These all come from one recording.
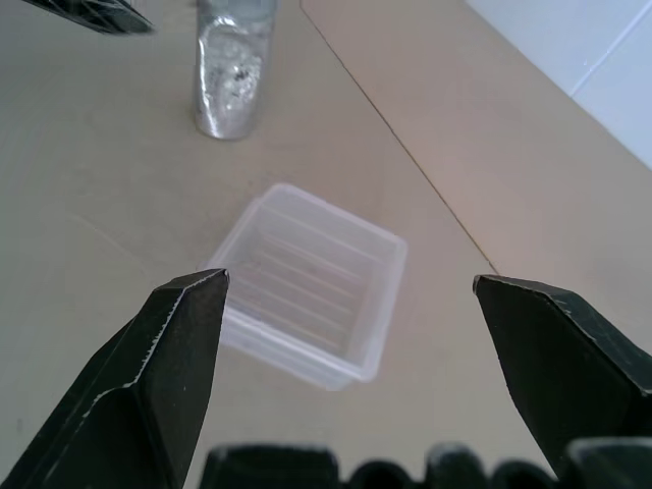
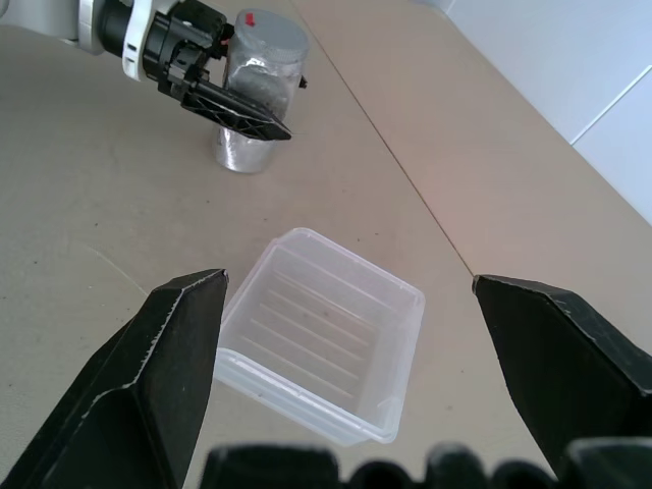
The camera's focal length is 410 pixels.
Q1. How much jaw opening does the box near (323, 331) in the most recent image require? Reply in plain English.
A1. Approximately 11.5 cm.

